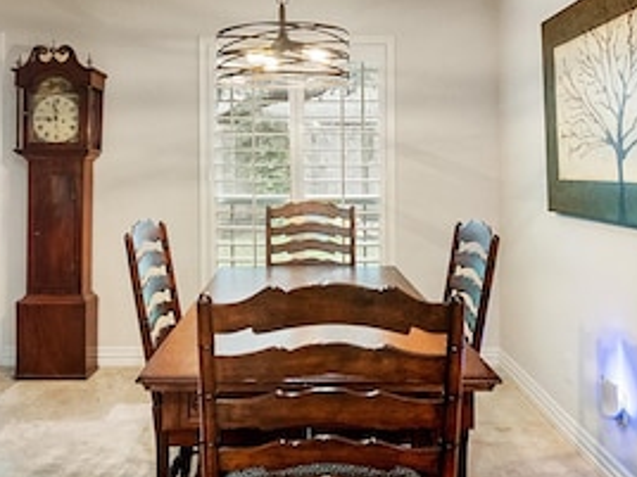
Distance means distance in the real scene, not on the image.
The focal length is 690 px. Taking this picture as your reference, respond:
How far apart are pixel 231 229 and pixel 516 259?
1.75 meters

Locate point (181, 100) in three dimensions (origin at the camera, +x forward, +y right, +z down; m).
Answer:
(4.33, -0.89, -0.90)

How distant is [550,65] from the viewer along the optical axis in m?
3.27

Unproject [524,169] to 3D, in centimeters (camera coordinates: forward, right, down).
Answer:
(390, 114, -40)

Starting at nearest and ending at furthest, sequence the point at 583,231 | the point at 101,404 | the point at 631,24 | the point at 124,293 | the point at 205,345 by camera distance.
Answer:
the point at 205,345 → the point at 631,24 → the point at 583,231 → the point at 101,404 → the point at 124,293

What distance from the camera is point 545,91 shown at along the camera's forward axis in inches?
132

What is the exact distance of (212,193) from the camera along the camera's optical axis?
4.39 metres

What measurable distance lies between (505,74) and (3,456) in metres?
3.37

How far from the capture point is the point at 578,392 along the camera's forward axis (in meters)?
3.22

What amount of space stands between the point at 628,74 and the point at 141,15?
301 centimetres

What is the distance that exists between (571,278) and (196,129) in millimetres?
2399

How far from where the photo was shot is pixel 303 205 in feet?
12.2

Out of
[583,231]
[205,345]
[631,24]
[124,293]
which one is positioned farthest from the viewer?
[124,293]

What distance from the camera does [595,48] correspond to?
8.95ft

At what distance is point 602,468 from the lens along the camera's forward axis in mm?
2958

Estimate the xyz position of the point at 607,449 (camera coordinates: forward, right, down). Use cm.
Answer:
(292, 114, 82)

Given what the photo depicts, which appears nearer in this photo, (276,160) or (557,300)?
(557,300)

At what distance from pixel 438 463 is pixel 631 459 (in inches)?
63.4

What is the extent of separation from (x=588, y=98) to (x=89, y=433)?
271 centimetres

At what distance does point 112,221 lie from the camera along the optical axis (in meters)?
4.39

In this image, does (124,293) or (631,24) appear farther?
(124,293)

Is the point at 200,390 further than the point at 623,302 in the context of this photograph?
No

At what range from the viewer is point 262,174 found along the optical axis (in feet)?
14.4
